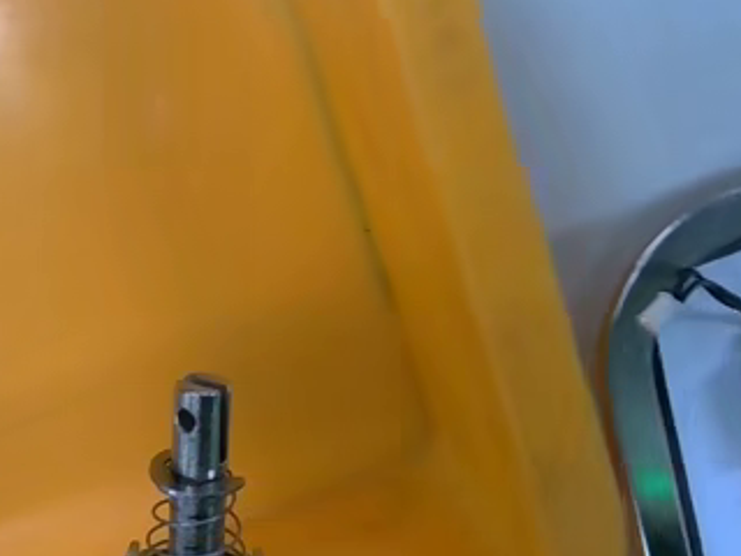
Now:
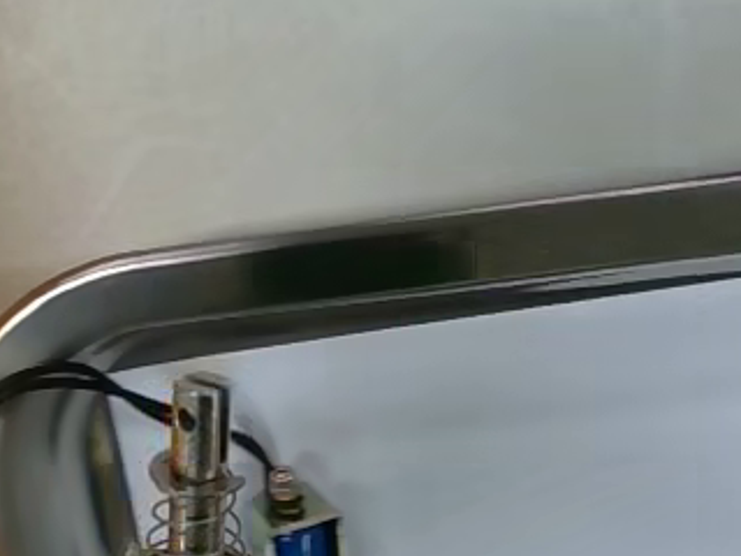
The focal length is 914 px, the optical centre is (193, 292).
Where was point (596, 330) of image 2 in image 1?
out of view
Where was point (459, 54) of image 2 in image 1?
out of view
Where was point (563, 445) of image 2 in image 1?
out of view
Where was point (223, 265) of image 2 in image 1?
out of view
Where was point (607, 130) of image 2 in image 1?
out of view
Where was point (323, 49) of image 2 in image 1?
out of view
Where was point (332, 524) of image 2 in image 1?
out of view
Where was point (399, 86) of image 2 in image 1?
out of view
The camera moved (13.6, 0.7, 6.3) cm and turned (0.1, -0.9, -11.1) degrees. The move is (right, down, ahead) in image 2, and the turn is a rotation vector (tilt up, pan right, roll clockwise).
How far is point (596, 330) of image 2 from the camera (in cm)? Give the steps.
Match in image 1: out of view, so can't triangulate
Depth by eye ≈ 16.6 cm
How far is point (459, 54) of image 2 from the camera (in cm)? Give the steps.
Match in image 1: out of view, so can't triangulate
Depth by eye ≈ 15.6 cm
